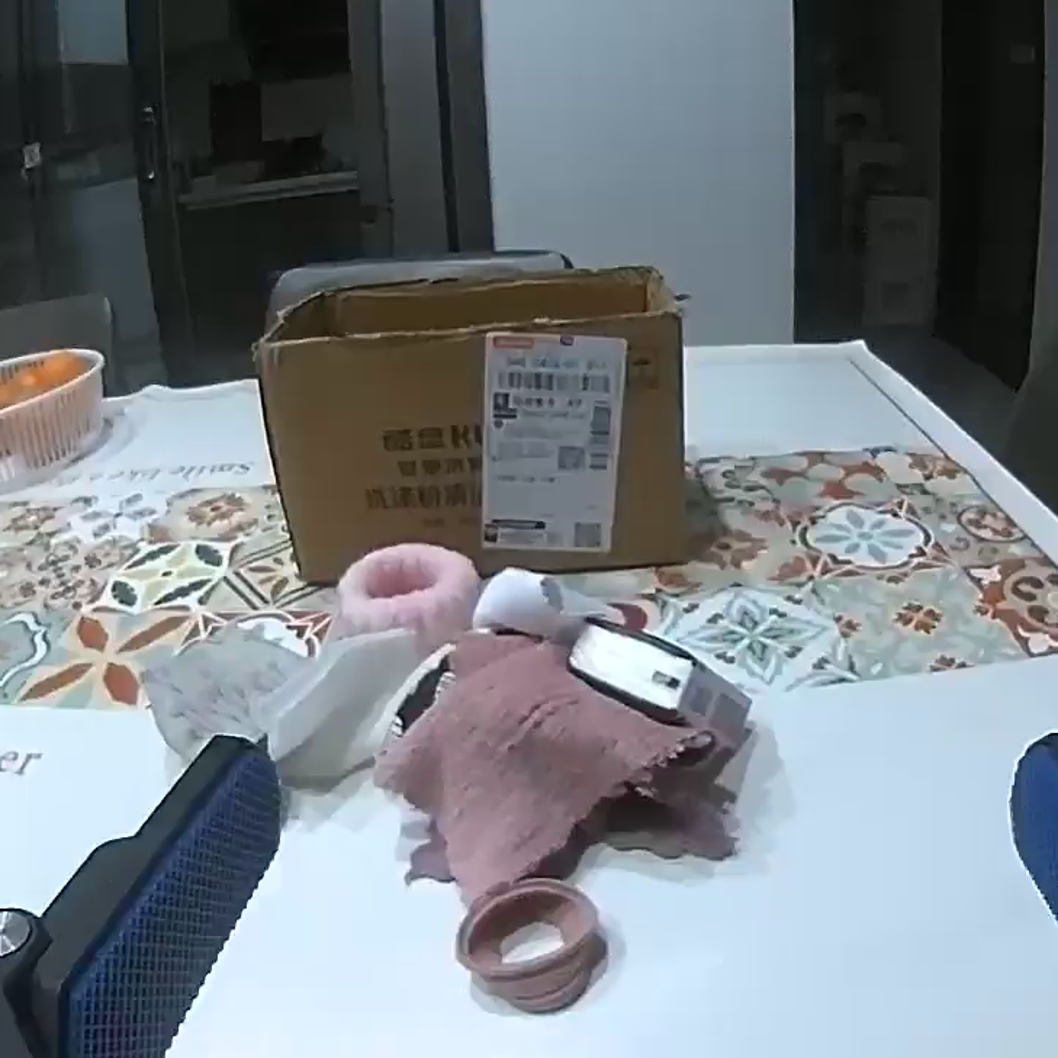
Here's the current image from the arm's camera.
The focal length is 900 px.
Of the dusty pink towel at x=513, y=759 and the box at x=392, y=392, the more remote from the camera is the box.
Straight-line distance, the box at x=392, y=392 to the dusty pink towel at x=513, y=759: 227 mm.
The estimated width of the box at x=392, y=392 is 228 mm.
